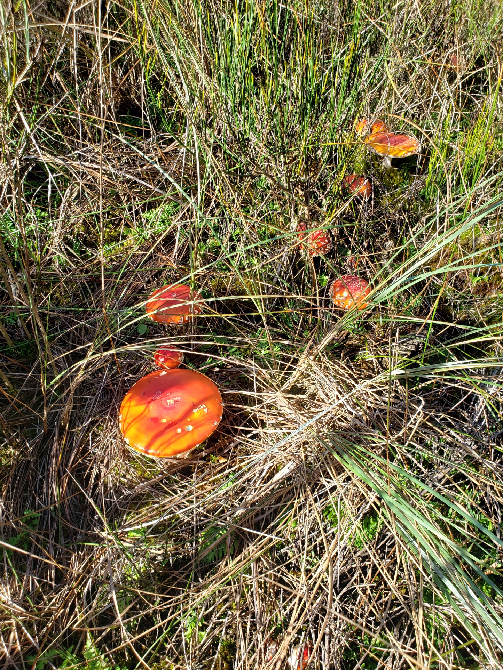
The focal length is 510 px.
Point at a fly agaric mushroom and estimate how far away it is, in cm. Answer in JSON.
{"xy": [170, 412], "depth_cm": 69.1}
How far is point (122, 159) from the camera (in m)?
0.972
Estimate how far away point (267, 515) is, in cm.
70.9
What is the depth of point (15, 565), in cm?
65.4
